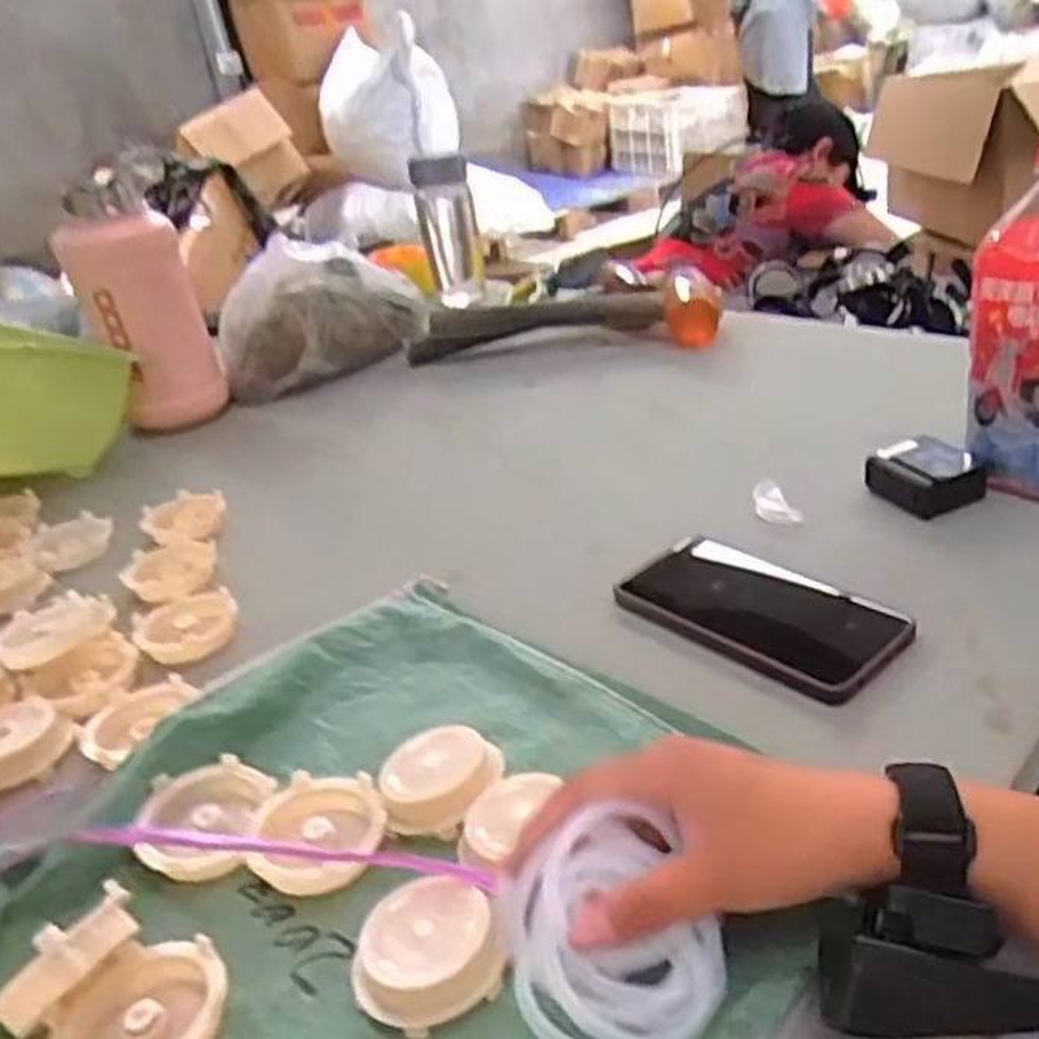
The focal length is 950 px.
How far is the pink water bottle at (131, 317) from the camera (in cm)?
87.0
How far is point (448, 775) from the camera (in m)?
0.424
